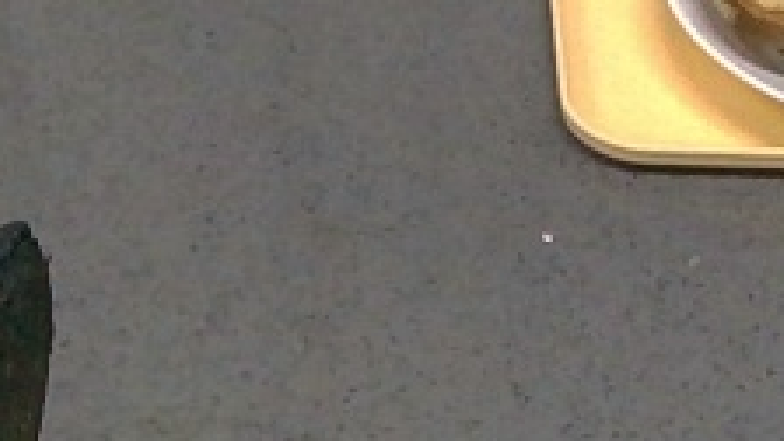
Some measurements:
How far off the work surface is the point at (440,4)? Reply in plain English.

Its height is 0.0 cm.

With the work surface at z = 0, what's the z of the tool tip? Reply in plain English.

I'd estimate 26.6 cm.

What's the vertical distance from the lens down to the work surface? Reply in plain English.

It's 33.5 cm up.

